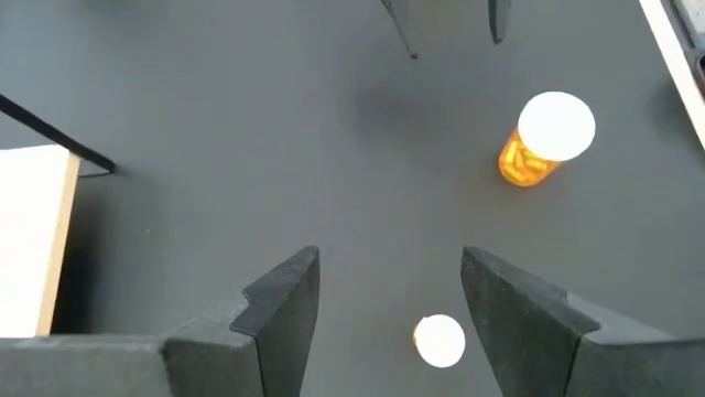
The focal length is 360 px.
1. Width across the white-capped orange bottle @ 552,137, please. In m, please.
Approximately 0.045 metres
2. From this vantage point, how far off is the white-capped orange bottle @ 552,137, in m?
Approximately 0.231 metres
